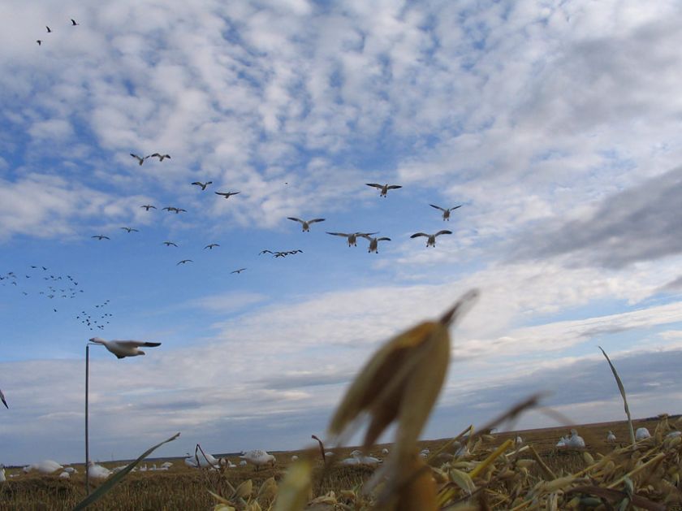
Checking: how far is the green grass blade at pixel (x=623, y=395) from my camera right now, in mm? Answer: about 1645 mm
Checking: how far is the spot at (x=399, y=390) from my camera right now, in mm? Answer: about 990 mm
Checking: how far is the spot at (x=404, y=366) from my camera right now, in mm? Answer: about 986 mm
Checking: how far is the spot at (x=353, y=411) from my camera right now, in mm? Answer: about 984 mm
